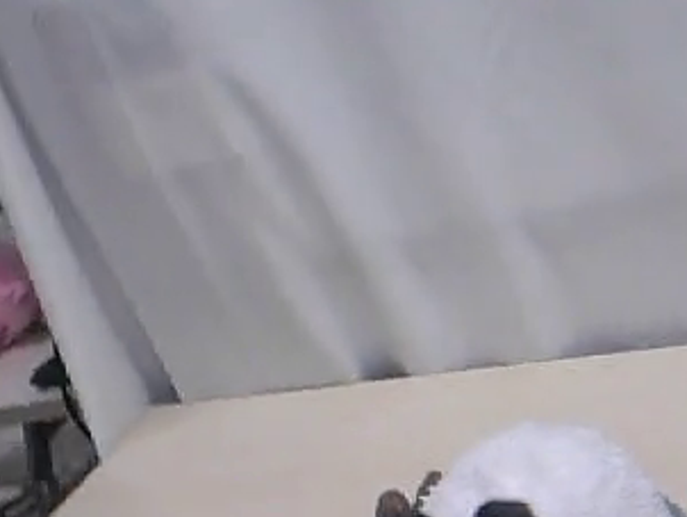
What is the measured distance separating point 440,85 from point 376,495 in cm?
29.1

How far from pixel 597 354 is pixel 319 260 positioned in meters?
0.235

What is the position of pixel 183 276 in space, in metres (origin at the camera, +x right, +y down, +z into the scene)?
(-0.139, 0.016, 0.988)

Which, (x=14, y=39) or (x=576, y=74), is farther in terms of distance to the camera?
(x=14, y=39)

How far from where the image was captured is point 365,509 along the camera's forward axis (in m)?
0.780

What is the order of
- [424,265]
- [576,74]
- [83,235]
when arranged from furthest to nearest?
[83,235] → [424,265] → [576,74]

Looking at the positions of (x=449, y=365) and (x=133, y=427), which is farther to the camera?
(x=133, y=427)

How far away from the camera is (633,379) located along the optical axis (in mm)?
780

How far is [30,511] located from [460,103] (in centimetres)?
120.0

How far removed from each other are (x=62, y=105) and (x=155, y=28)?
0.129 meters

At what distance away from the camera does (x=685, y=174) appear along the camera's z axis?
73.1 cm

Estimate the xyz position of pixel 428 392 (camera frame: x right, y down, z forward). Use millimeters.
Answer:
(68, 107, 888)

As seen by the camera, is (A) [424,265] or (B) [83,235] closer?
(A) [424,265]

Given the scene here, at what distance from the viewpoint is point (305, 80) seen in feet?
2.708

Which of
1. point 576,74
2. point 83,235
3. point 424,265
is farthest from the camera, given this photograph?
point 83,235

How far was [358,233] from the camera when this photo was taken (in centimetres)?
87.9

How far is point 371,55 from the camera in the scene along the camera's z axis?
2.597 ft

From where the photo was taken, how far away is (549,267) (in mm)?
816

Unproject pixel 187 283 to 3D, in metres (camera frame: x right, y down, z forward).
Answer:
(-0.136, 0.022, 0.992)

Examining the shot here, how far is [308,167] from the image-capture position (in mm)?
866

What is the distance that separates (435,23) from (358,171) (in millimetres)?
139

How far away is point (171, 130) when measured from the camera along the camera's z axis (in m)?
0.906

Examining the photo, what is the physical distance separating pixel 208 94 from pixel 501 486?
1.736 feet
